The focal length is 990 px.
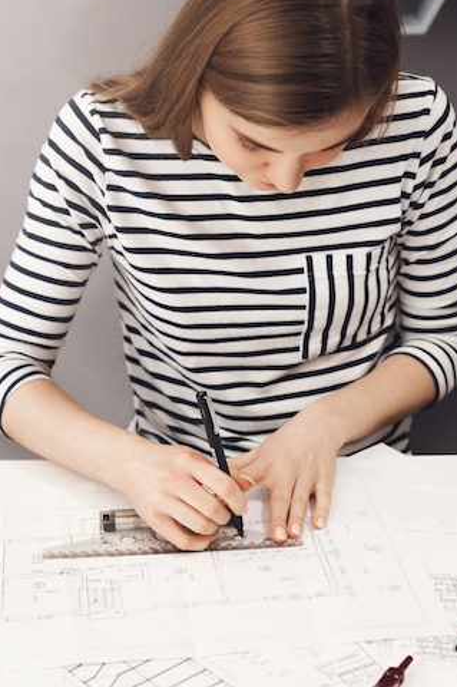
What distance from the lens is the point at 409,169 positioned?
3.98 feet

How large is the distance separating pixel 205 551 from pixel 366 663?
8.0 inches

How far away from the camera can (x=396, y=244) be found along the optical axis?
128 cm

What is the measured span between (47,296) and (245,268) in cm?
24

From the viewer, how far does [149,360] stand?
132cm

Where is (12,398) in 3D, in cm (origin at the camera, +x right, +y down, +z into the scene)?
(-25, 6, 115)

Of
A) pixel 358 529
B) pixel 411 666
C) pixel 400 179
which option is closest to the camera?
pixel 411 666

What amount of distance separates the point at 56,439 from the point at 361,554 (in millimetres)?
366

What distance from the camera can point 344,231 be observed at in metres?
1.21

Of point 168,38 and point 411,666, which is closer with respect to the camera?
point 411,666

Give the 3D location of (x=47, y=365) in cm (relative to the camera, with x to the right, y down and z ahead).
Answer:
(-23, 3, 126)

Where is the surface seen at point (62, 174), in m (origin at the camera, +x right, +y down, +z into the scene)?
(-0.19, -0.20, 1.17)

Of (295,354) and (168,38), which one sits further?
(295,354)

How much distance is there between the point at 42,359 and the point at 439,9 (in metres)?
0.80

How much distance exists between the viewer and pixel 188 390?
130 centimetres

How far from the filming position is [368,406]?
121 cm

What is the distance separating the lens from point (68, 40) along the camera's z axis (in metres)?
1.52

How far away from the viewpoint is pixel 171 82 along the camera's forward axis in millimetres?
1058

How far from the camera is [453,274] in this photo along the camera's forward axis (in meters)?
1.30

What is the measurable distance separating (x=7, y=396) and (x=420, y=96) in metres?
0.61

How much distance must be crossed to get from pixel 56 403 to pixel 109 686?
0.42 metres

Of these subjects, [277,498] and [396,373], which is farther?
[396,373]

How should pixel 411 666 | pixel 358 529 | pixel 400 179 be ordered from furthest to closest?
pixel 400 179, pixel 358 529, pixel 411 666
